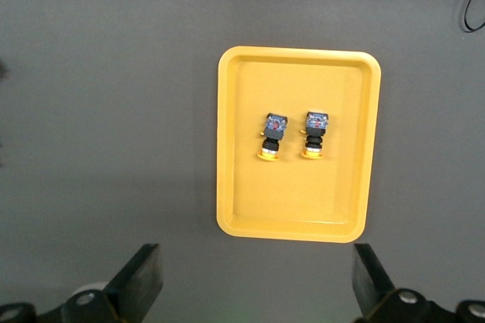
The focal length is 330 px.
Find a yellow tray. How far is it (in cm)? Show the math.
Position in the image: (295, 197)
Endpoints: (290, 239), (300, 49)
Size in the image = √((300 - 290)² + (239 - 49)²) = 190 px
Physical size ≈ 33.1 cm
Distance from the camera = focal length · physical size / size in the image = 330 · 33.1 / 190 = 57.5 cm
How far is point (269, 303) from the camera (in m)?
0.647
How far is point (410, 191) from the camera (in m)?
0.588
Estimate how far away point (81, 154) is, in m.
0.608
